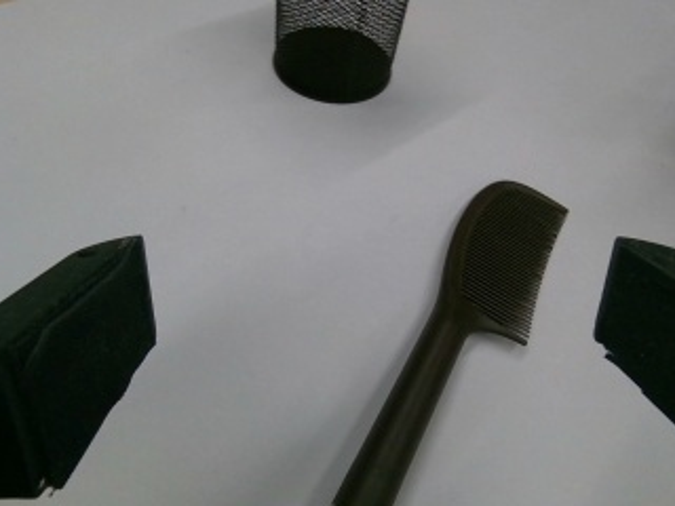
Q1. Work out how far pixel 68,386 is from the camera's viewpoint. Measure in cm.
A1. I'd estimate 6.6 centimeters.

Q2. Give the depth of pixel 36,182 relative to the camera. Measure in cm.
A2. That's 23.6 centimeters.

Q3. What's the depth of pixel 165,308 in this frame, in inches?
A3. 8.1 inches, roughly.

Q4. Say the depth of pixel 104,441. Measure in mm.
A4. The depth is 172 millimeters.

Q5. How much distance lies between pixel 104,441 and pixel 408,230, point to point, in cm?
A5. Straight line: 16.8 centimeters.

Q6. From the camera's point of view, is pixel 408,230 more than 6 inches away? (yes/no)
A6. yes

